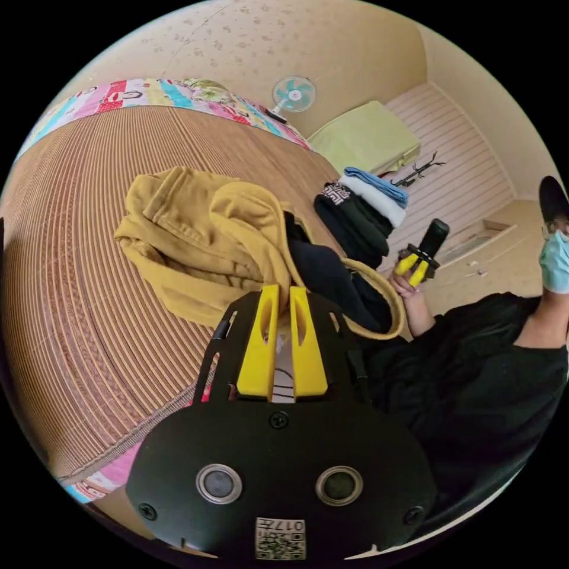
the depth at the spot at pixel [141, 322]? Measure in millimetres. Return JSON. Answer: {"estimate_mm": 149}
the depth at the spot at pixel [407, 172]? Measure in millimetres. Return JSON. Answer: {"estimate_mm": 1728}
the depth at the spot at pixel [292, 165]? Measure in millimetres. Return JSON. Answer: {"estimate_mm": 677}
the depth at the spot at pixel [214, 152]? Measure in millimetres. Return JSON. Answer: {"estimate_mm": 354}
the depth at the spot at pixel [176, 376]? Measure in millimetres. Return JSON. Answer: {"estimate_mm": 154}
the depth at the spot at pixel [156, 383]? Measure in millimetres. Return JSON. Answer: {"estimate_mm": 139}
